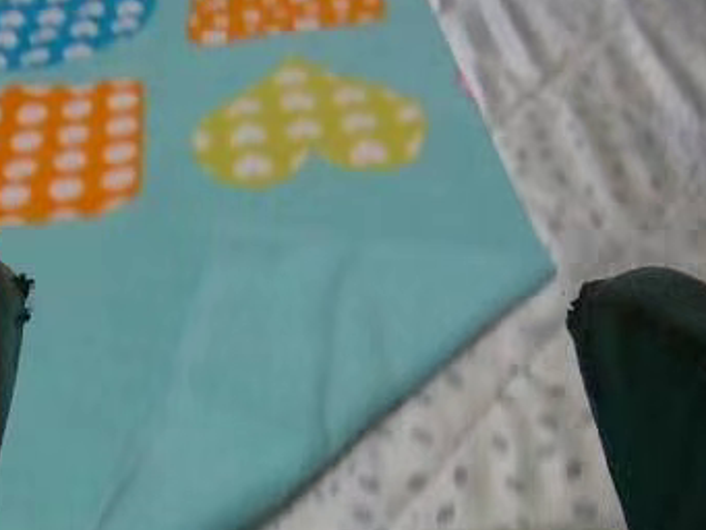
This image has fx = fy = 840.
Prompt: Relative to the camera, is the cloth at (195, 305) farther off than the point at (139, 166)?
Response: no

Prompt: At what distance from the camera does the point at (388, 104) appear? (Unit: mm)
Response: Close to 508 millimetres.

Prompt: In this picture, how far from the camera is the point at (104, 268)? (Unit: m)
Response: Estimated at 0.402 metres.

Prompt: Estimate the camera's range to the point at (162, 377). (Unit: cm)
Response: I'd estimate 34.6 centimetres.

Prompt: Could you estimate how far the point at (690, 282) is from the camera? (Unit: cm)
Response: 9.9 centimetres.

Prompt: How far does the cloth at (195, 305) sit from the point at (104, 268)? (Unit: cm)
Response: It's about 5.7 centimetres.

